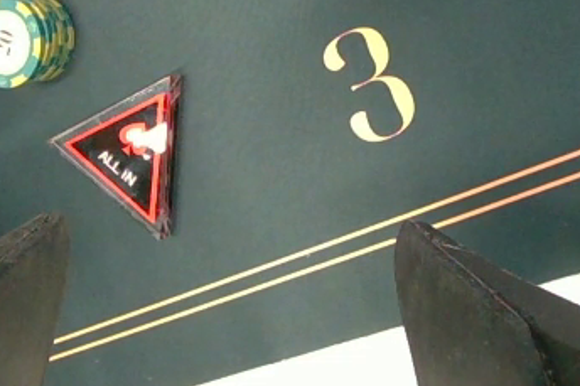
sideways alignment to the triangular all-in marker = 5.0 cm to the left.
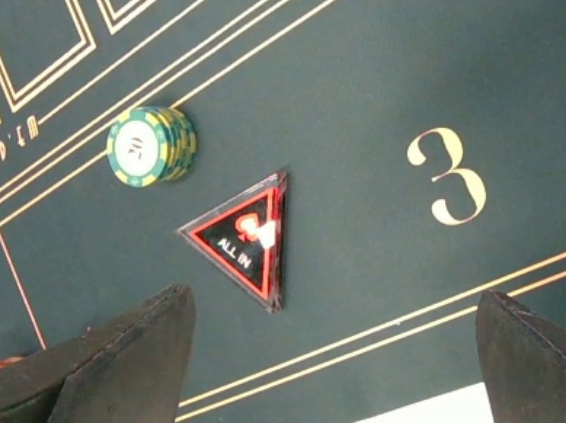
sideways alignment to the triangular all-in marker = 5.2 cm to the left.
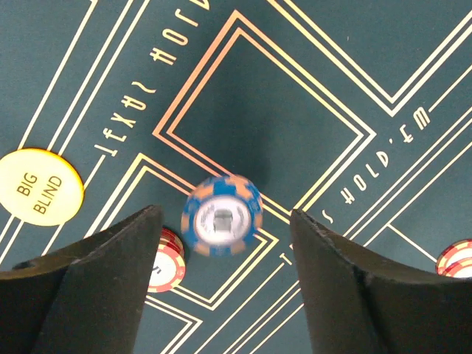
sideways alignment to the yellow-orange button disc = 10.8 cm to the left.
